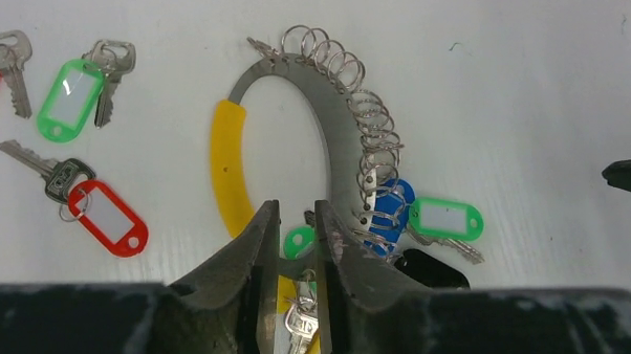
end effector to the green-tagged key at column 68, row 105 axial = 8.4 cm
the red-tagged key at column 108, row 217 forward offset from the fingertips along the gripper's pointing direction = 3.3 cm
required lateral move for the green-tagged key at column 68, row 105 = left
